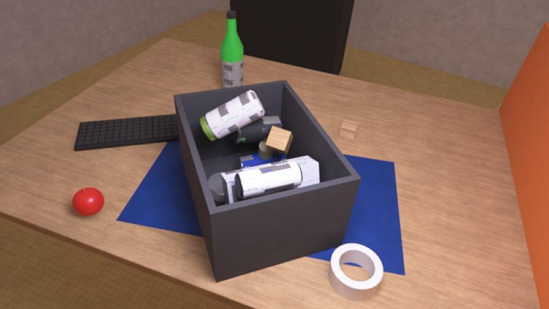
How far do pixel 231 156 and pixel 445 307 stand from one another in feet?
2.141

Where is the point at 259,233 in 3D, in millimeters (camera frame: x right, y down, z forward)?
(-29, 154, 718)

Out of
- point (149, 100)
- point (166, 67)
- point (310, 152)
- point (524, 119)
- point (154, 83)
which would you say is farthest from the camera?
point (166, 67)

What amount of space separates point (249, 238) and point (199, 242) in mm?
186

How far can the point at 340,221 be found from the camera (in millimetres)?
793

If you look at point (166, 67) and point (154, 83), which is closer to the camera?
point (154, 83)

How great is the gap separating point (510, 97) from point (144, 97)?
1278mm

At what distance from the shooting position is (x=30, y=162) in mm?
1017

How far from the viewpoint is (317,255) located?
0.839m

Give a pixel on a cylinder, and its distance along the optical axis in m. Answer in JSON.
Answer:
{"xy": [265, 151], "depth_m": 0.972}

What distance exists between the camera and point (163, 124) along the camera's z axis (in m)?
1.155

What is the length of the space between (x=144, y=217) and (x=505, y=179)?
101.0cm

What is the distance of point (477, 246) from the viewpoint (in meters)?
0.888

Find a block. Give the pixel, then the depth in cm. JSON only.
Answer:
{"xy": [279, 140], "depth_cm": 90.0}

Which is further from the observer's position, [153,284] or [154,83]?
[153,284]

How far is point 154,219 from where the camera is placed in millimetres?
890

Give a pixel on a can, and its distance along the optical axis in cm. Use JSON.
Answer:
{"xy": [268, 179], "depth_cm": 73.7}

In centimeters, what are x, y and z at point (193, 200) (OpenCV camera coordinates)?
(-20.2, 11.6, 92.5)

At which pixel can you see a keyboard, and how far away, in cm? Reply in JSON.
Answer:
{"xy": [126, 132], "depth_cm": 111.8}

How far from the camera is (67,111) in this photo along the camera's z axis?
120.4 cm

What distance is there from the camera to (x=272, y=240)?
0.749 m
